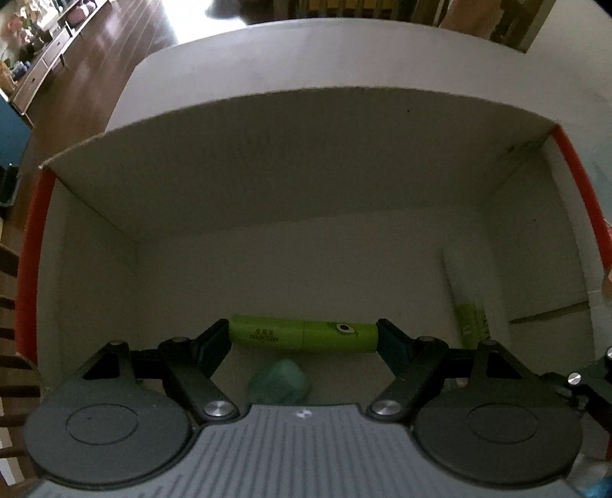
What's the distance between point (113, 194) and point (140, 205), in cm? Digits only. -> 1.9
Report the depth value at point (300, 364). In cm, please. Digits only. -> 16.6
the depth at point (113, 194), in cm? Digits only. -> 12.4
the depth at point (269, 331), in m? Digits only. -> 0.143
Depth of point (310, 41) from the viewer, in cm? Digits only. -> 26.5
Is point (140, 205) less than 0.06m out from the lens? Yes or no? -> no
